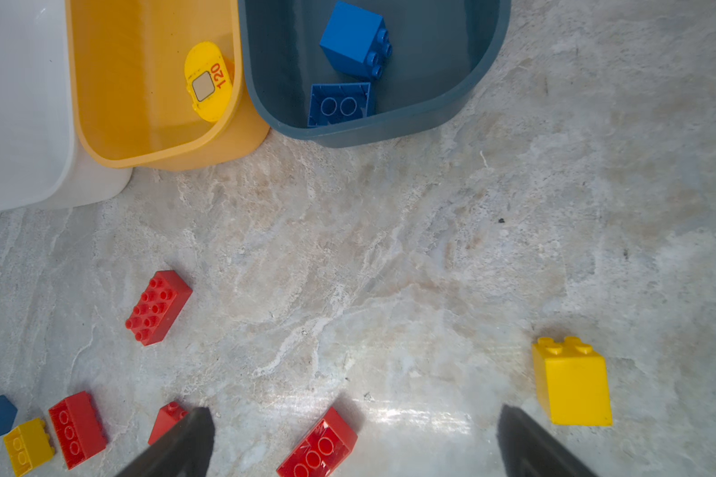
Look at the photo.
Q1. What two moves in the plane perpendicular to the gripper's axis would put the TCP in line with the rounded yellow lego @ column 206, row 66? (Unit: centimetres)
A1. left: 12.0 cm and up: 10.3 cm

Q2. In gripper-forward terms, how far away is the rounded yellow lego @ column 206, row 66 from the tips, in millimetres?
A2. 226 mm

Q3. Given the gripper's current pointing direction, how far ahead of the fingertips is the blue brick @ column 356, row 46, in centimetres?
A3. 19.2 cm

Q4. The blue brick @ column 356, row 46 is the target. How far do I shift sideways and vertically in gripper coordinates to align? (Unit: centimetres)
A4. right: 0.3 cm and up: 11.3 cm

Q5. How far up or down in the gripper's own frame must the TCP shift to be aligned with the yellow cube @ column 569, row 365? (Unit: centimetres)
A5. down: 5.2 cm

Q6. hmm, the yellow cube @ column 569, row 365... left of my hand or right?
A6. right

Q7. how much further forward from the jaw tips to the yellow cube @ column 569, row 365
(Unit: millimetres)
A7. 71 mm

